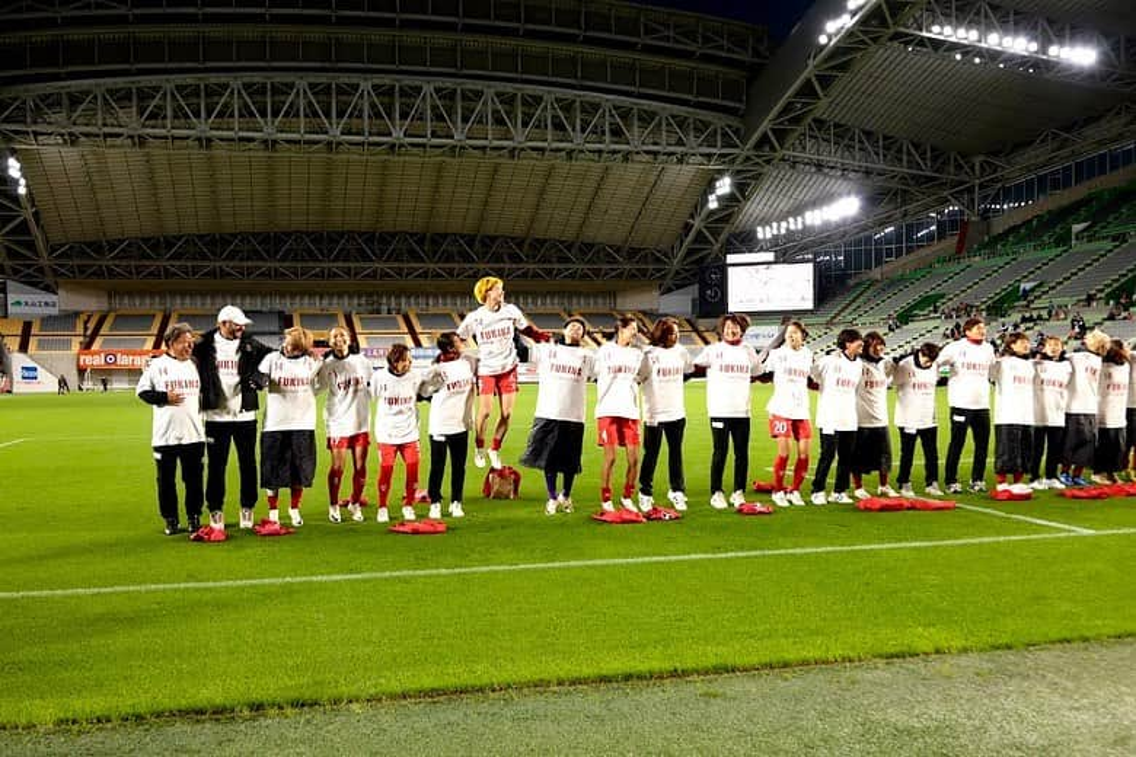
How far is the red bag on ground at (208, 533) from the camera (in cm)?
739.1
